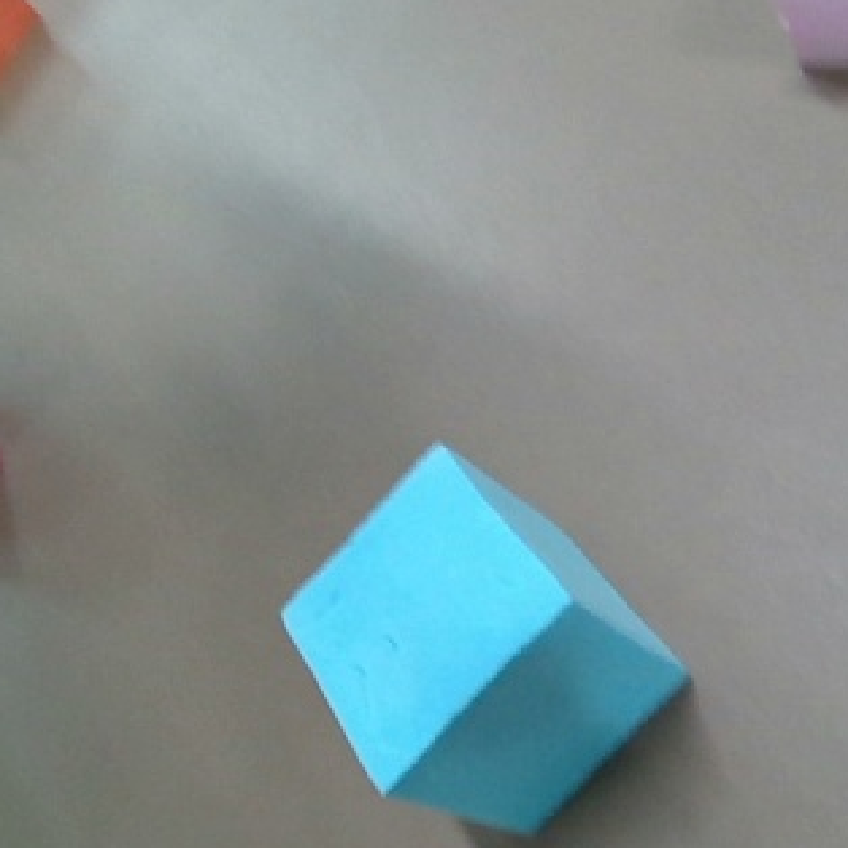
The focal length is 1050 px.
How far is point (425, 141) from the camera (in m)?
0.404
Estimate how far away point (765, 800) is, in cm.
23.8
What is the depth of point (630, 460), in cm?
29.5
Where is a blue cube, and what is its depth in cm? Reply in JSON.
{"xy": [482, 663], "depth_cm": 21.7}
